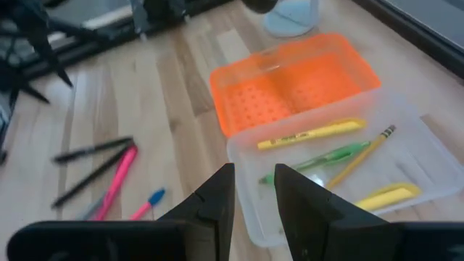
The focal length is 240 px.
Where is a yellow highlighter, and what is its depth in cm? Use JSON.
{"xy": [346, 125], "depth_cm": 29.6}
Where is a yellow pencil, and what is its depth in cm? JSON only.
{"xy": [387, 133], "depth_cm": 28.7}
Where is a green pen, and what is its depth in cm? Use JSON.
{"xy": [344, 153], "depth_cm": 28.2}
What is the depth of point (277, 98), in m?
0.357
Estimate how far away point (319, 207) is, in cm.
6.6
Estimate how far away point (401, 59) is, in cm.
35.2
